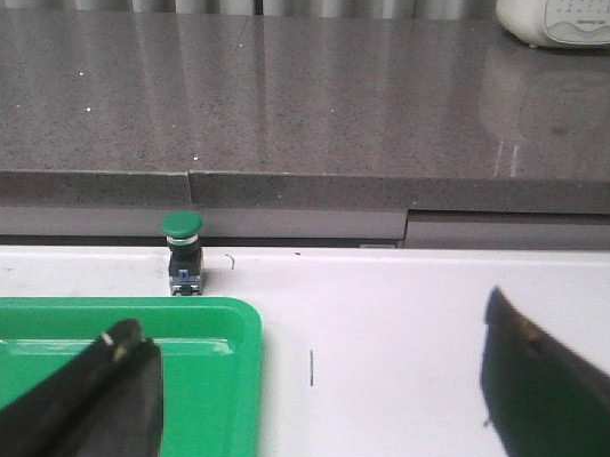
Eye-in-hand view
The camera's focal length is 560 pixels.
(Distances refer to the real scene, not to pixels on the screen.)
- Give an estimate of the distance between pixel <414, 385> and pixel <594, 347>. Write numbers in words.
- One hundred seventy-three millimetres.
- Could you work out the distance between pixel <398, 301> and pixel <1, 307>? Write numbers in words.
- Three hundred fifty-four millimetres.
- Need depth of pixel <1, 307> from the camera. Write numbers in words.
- Four hundred eighty-seven millimetres.
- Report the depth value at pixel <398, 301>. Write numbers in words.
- Five hundred fifty-one millimetres.
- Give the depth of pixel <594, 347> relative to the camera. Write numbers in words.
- Five hundred eight millimetres.
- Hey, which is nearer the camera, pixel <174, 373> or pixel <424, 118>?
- Pixel <174, 373>.
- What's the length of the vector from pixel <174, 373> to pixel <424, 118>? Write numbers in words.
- Four hundred twenty-five millimetres.
